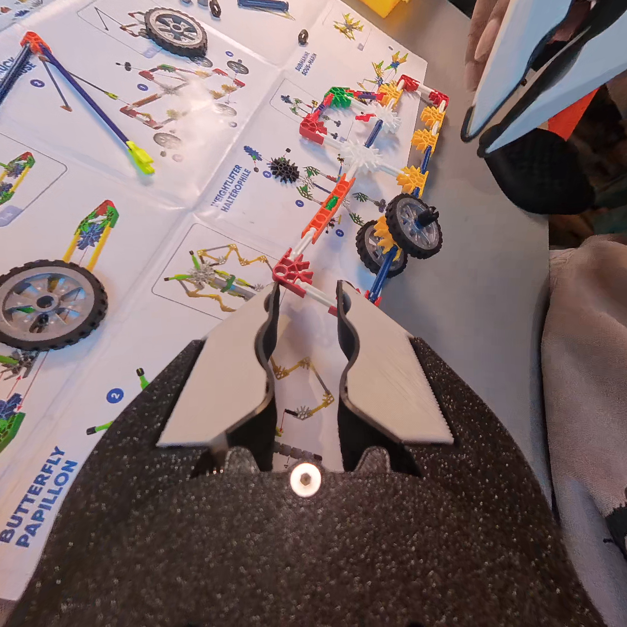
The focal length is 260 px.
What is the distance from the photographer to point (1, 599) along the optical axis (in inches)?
3.79

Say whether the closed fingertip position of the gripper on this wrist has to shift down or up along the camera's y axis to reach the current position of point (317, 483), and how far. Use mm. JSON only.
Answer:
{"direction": "down", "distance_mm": 48}

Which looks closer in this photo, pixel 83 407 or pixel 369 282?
pixel 83 407

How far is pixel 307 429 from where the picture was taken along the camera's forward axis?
15.2 centimetres

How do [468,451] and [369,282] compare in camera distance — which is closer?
[468,451]

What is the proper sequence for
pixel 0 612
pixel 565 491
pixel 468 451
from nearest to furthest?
pixel 468 451 < pixel 0 612 < pixel 565 491

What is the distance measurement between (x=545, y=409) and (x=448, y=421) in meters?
0.22

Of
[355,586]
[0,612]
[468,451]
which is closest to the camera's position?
[355,586]

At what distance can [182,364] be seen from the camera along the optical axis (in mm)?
84

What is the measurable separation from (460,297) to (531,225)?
0.565ft

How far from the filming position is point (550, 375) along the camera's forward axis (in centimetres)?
22.0

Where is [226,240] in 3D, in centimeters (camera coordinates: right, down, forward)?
(-5.8, -4.8, 17.4)

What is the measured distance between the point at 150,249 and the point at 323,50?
0.964 ft

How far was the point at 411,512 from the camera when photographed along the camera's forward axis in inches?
1.88

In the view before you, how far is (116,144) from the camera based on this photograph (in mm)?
170

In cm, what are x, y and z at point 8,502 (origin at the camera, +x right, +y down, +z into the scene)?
(-12.1, 7.5, 10.5)

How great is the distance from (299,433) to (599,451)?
20.4 cm

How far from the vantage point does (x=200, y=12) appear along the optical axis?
237mm

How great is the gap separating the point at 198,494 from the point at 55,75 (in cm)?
26.7

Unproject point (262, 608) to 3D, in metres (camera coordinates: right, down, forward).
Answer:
(-0.007, 0.042, 0.038)

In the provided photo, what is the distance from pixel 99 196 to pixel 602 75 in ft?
0.88

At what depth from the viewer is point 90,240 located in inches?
5.75

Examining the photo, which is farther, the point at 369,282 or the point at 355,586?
the point at 369,282

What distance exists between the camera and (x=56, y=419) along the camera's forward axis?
4.63 inches

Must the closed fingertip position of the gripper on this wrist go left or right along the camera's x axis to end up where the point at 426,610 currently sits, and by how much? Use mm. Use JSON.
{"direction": "right", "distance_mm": 16}

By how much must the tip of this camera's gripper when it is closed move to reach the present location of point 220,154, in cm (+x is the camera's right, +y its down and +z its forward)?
(-6.9, -10.4, 4.2)

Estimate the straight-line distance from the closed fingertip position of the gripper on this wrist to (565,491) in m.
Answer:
0.23
